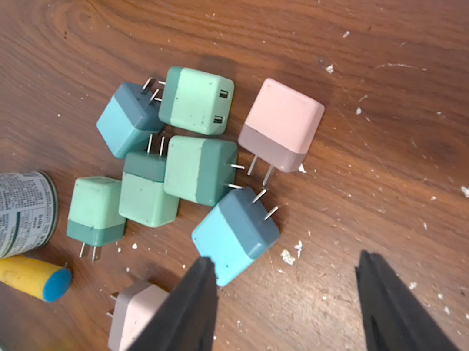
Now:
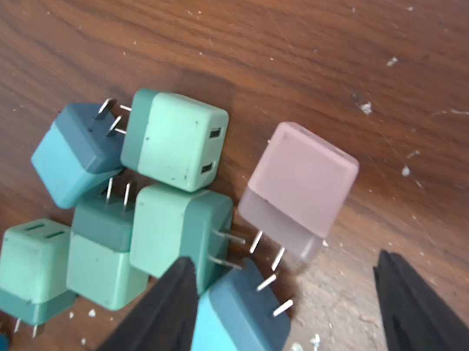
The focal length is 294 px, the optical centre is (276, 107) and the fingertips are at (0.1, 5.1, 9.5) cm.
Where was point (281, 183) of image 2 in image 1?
[267, 118]
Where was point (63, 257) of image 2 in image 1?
[117, 194]
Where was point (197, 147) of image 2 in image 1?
[210, 101]
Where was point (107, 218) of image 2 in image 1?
[148, 159]
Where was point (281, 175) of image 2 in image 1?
[266, 113]
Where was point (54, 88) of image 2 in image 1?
[110, 79]
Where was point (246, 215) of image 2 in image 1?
[244, 143]
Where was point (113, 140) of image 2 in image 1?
[153, 107]
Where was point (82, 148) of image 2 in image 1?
[132, 111]
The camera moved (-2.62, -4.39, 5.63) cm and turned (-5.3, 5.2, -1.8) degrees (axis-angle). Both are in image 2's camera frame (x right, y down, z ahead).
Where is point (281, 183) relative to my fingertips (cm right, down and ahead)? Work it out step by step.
In image 1: (267, 118)
Lens distortion: small
With the camera's turn undone = (267, 118) rotated by (5.3, -5.2, 1.8) degrees = (240, 90)
Shift in y = 90 - 183 = -93 px
Pixels from centre = 90 - 107 = -17 px
Depth = (focal length * move down - pixels from centre * move ahead) / shift = (294 * (-4.39) - (-17) * 5.63) / (-93) = (-1290.66 - (-95.71)) / (-93) = -1194.95 / (-93) = 12.8 cm
Right of the camera ~ 0.2 cm
Down from the camera ~ 3.1 cm
From the fingertips = (right, down, depth) - fingertips = (0.2, 3.1, 12.8) - (0.1, 5.1, 9.5) = (0.1, -2.0, 3.3) cm
If I closed now, would that point be between the fingertips? no
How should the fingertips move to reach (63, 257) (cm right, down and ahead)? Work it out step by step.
In image 1: (117, 194)
Lens distortion: small
With the camera's turn undone = (117, 194) rotated by (5.3, -5.2, 1.8) degrees = (82, 164)
Shift in y = 164 - 257 = -93 px
Pixels from centre = 164 - 107 = 57 px
Depth = (focal length * move down - pixels from centre * move ahead) / shift = (294 * (-4.39) - 57 * 5.63) / (-93) = (-1290.66 - 320.91) / (-93) = -1611.57 / (-93) = 17.3 cm
Right of the camera ~ -12.7 cm
Down from the camera ~ 8.3 cm
From the fingertips = (right, down, depth) - fingertips = (-12.7, 8.3, 17.3) - (0.1, 5.1, 9.5) = (-12.8, 3.2, 7.8) cm
If I closed now, would that point be between the fingertips? no
